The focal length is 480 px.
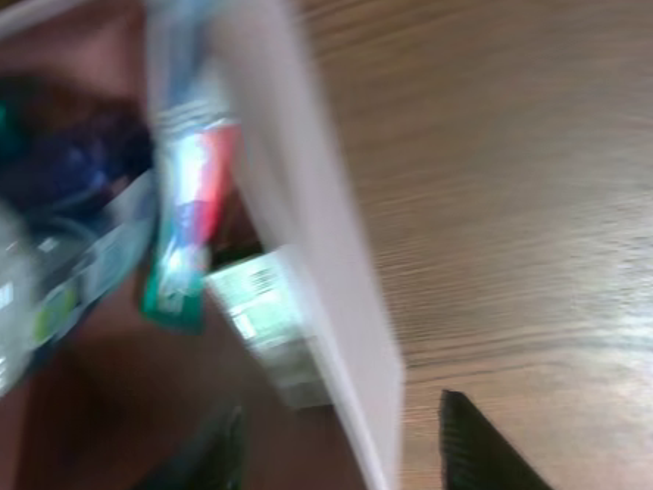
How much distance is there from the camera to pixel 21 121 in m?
0.220

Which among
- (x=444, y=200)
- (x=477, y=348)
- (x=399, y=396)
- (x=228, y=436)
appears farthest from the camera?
(x=399, y=396)

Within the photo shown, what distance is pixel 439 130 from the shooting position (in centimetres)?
19.2

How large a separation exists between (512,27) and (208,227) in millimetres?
147

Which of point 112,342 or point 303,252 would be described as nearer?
point 303,252

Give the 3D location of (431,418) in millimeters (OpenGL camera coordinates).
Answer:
(58, -96, -262)

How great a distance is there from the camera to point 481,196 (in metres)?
0.202

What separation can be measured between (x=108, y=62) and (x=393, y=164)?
5.03 inches

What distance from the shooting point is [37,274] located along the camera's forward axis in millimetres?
138

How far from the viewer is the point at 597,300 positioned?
8.44 inches

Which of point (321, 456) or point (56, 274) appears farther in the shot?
point (321, 456)

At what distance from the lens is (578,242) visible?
0.668 feet

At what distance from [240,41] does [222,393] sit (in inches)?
7.49

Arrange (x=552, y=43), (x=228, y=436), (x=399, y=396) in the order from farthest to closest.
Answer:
(x=399, y=396) > (x=552, y=43) > (x=228, y=436)

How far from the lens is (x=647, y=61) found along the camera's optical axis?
0.169m

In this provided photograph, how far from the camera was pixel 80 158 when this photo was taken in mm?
173

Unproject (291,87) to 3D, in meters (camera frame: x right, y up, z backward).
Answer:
(-0.014, 0.063, -0.190)

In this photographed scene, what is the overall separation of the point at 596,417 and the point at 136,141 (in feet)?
0.851

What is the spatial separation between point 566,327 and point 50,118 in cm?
25.8

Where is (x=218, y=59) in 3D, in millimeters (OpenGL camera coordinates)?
(-41, 71, -182)

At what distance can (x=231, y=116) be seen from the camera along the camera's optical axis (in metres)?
0.191

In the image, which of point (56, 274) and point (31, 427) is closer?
point (56, 274)
